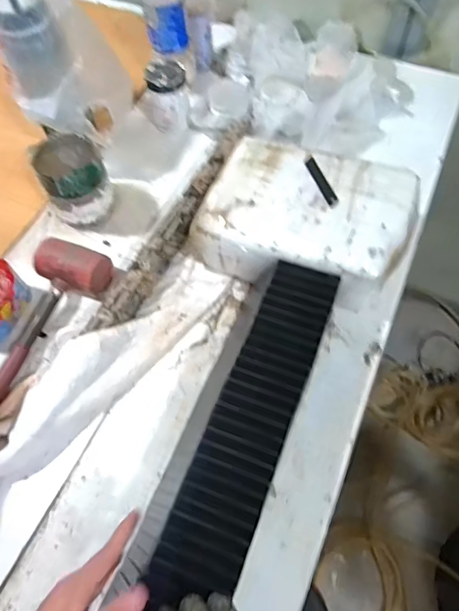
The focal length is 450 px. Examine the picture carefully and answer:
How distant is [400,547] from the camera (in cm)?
124.4

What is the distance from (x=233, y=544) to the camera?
44.4 cm

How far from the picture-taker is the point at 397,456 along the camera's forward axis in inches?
52.63

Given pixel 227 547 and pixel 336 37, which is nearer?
pixel 227 547

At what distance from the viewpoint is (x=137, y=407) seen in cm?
61.3

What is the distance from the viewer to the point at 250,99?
0.824 metres

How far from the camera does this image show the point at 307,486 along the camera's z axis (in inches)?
21.77

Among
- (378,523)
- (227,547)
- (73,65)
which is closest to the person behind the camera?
(227,547)

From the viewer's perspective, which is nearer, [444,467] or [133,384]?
[133,384]

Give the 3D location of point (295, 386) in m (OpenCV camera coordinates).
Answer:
(0.075, 0.093, 0.517)

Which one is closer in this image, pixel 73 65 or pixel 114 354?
pixel 114 354

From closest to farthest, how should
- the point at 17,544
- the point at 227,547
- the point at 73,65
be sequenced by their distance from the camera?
the point at 227,547
the point at 17,544
the point at 73,65

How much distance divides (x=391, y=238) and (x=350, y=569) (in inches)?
40.15

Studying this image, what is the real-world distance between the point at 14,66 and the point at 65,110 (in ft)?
0.328

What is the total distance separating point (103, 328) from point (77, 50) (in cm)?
42.4

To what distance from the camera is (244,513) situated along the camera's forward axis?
18.08 inches

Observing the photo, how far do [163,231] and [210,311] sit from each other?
0.469 ft

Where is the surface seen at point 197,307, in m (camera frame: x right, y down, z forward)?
(-0.049, 0.004, 0.682)

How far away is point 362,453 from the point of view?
135.1cm

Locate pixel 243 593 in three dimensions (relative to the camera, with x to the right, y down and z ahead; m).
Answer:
(0.016, 0.321, 0.501)

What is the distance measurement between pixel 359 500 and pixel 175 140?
42.93 inches

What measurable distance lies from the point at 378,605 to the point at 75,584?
42.85 inches

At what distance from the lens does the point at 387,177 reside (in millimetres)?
643
